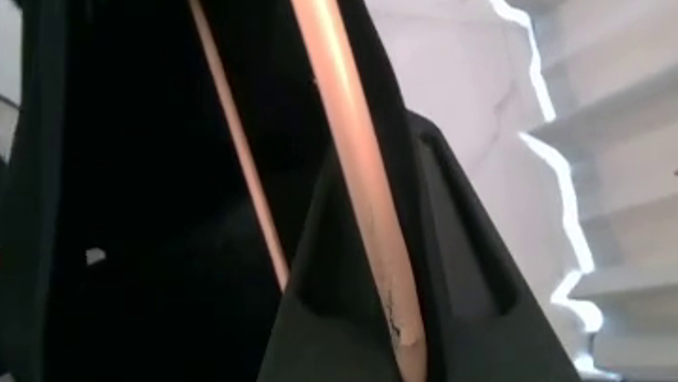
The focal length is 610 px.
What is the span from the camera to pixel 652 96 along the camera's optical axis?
137.4 cm

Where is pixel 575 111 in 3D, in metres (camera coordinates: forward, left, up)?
(1.517, -0.589, 0.198)

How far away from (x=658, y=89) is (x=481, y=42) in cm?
45.3

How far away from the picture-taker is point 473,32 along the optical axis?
1.605m

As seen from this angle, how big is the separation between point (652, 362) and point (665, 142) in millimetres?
497

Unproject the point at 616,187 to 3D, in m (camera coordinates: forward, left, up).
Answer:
(1.530, -0.692, 0.011)

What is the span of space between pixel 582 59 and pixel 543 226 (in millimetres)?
447

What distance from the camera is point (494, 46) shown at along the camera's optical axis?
1.627 metres

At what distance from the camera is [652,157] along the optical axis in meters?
1.443

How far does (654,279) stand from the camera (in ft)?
4.532

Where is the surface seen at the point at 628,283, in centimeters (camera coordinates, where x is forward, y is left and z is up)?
(143.8, -67.0, -21.3)

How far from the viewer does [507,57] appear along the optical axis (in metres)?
1.638

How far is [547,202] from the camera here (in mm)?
1580

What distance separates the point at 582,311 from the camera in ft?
5.020

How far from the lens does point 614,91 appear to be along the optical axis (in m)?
1.485
